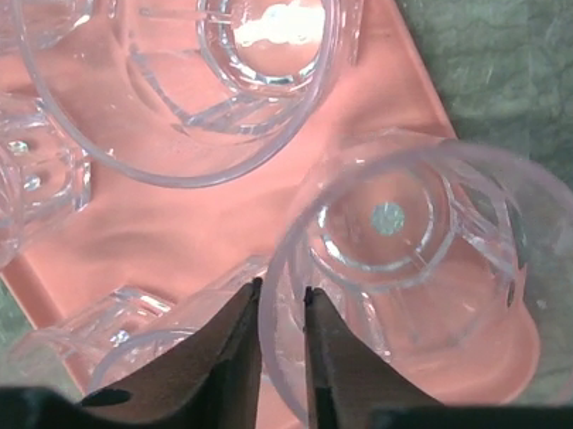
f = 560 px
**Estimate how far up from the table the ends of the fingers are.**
approx. 3 inches

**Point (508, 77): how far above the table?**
approx. 0 inches

